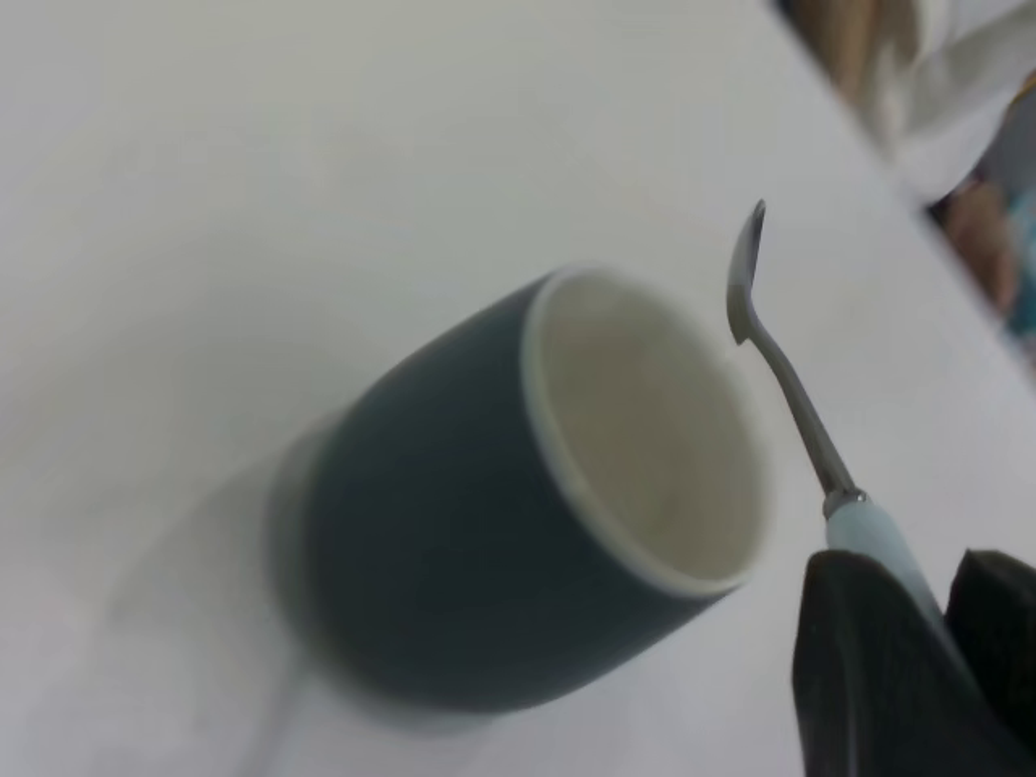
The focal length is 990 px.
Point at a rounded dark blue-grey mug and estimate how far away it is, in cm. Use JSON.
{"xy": [534, 501], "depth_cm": 20.4}
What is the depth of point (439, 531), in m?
0.222
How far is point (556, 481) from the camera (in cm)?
19.8
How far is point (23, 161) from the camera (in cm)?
25.2
